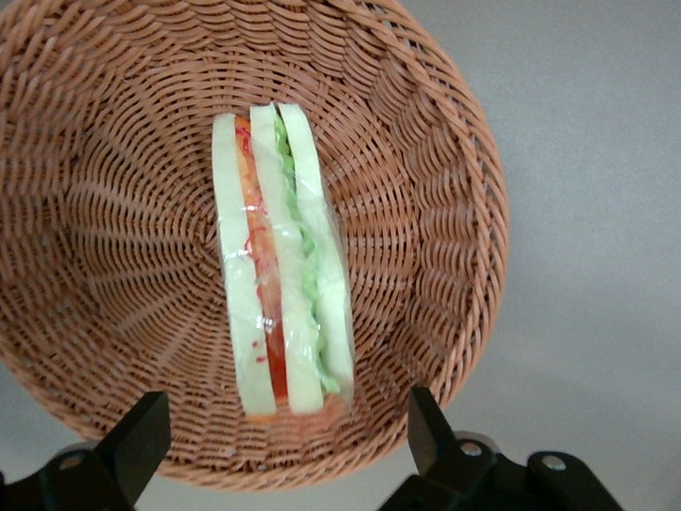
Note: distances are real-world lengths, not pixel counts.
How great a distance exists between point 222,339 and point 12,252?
5.10 inches

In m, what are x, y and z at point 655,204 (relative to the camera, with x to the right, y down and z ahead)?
(0.190, -0.034, 0.249)

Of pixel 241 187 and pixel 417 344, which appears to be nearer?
pixel 241 187

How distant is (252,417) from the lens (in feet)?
0.494

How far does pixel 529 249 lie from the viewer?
260mm

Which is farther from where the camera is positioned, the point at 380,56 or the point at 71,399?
the point at 71,399

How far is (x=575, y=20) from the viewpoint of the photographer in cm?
22.5

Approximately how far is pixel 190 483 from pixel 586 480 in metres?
0.235

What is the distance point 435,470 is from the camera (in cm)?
9.9

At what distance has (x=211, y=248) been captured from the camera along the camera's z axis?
25.5 centimetres

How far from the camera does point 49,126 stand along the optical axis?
224mm

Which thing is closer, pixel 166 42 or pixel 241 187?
pixel 241 187

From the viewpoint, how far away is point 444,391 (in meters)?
0.225

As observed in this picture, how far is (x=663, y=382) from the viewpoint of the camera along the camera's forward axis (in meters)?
0.281

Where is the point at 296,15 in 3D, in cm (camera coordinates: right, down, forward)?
(-2.2, -11.6, 19.3)

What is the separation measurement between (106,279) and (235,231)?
0.475 feet
